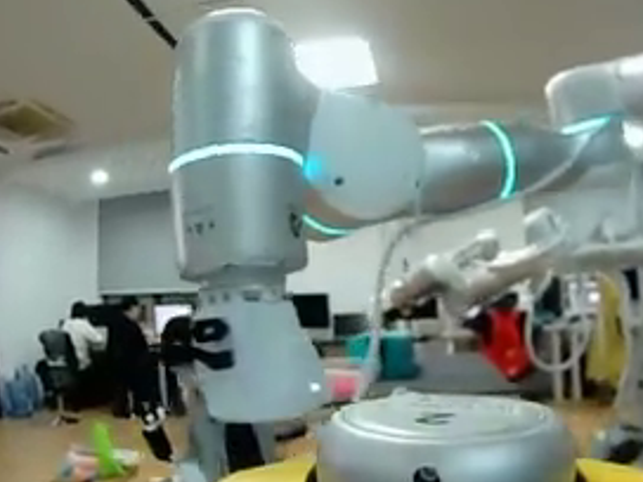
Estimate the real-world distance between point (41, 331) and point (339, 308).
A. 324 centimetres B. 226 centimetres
A.
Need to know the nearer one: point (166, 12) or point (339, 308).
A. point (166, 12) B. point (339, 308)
A.
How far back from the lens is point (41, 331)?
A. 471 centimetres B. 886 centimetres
A.
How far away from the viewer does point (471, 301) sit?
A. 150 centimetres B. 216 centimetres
A.
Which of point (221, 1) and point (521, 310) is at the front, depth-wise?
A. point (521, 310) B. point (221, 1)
B.
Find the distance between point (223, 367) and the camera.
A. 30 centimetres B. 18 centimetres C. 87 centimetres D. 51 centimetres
A.
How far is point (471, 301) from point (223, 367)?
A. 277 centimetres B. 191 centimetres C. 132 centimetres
C.
